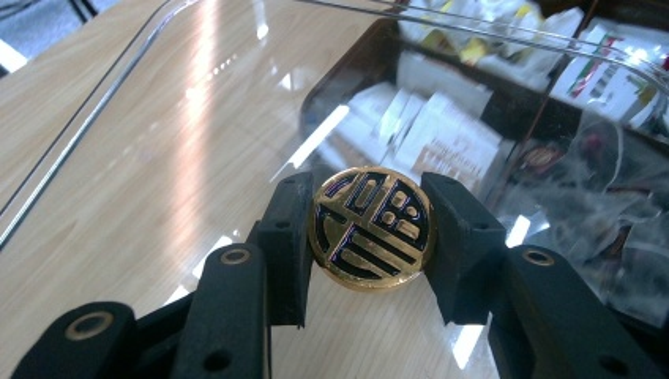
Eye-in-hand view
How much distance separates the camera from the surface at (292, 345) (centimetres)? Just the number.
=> 20.7
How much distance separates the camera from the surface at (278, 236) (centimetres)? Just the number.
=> 7.4
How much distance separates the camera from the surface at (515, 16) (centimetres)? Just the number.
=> 29.1
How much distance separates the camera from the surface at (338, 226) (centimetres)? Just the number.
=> 9.7
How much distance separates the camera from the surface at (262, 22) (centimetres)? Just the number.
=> 35.1
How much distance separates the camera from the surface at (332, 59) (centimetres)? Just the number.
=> 32.0
